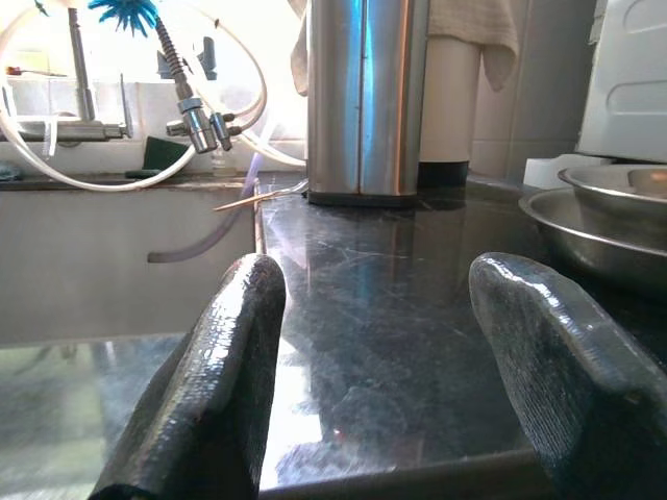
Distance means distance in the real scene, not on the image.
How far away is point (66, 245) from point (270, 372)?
0.586 metres

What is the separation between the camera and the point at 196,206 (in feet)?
1.853

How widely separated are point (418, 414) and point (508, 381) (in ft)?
0.192

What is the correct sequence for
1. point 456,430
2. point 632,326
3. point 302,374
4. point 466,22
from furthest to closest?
1. point 466,22
2. point 632,326
3. point 302,374
4. point 456,430

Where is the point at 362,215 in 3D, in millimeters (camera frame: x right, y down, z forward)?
(26, -27, 383)

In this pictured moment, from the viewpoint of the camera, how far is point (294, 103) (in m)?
0.573

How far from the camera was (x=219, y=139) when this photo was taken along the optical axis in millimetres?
437

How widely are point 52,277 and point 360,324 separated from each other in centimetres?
54.2

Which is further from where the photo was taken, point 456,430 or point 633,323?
point 633,323

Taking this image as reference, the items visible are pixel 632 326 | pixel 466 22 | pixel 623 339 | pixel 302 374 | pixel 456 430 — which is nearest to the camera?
pixel 623 339

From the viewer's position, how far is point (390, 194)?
16.03 inches

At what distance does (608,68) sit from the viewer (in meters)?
0.492

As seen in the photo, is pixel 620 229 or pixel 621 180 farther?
pixel 621 180

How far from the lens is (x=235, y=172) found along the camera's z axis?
59.0 centimetres

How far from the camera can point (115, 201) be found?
0.545 metres

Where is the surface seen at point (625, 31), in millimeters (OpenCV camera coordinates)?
(331, -240, 468)

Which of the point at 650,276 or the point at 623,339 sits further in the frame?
the point at 650,276

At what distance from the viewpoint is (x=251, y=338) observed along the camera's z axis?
67 mm

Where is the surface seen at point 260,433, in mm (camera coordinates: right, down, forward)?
(-12, 32, 69)

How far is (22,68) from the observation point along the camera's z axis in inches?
21.22

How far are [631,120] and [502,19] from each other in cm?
18.5

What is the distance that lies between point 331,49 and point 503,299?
0.353 metres

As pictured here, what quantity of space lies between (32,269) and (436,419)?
0.606 m
